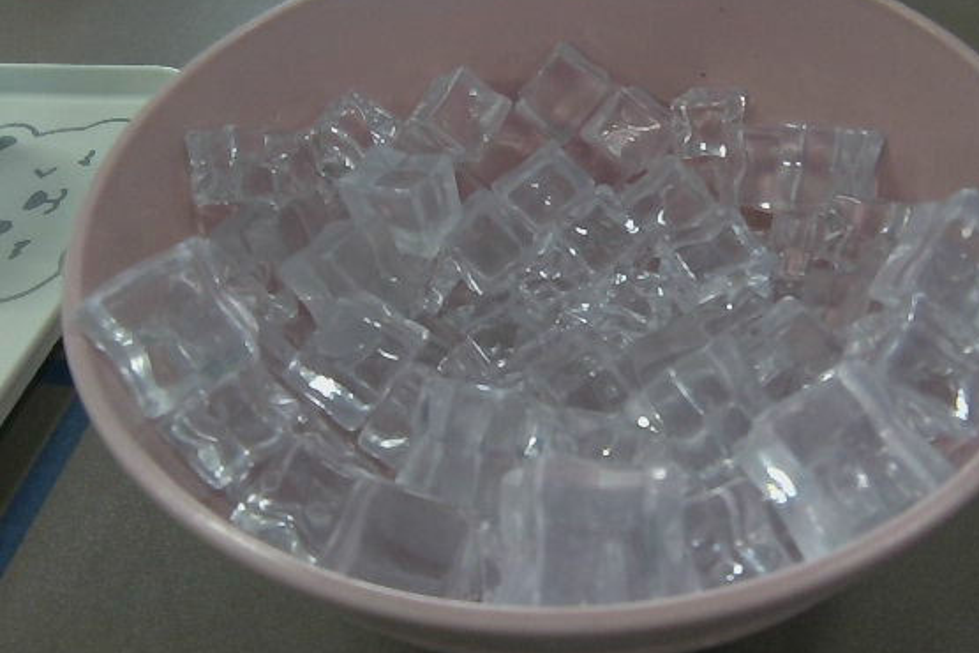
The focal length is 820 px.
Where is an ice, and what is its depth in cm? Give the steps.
Pixel: (163, 318)
Edges: (134, 267), (204, 387)
Span in the image = sqrt((204 - 134)^2 + (387 - 267)^2) = 139 px
Physical span: about 2.5 cm
Depth = focal length * physical span / span in the image = 820 * 2.5 / 139 = 14.7 cm
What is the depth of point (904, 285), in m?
0.162
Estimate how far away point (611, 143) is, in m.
0.247
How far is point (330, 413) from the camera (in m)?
0.169
